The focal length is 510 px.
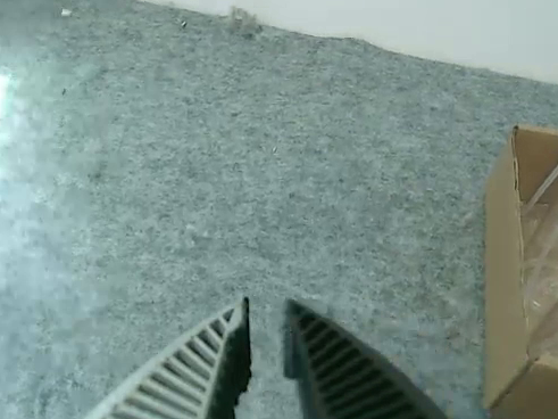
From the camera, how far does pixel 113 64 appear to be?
45.7 cm

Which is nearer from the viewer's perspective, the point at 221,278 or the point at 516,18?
the point at 221,278

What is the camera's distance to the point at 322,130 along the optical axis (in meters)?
0.413

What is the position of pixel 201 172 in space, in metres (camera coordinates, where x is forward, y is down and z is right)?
(0.374, -0.027, -0.056)

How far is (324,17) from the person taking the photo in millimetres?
528

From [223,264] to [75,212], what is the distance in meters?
0.106

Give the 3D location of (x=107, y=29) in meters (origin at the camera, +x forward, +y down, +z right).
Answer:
(0.492, -0.166, -0.158)

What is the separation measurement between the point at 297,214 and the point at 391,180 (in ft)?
0.262

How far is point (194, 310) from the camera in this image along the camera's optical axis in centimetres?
29.8

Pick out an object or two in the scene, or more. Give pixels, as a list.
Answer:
- box [507,284]

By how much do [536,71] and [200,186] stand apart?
1.159 ft

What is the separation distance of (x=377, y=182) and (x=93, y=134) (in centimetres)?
21.6

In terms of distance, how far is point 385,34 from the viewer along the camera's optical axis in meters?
0.518

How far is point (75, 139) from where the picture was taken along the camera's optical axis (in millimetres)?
392

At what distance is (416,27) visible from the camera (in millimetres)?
506

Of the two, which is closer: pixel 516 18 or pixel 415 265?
pixel 415 265

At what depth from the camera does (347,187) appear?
0.373 meters

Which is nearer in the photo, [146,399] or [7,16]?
[146,399]
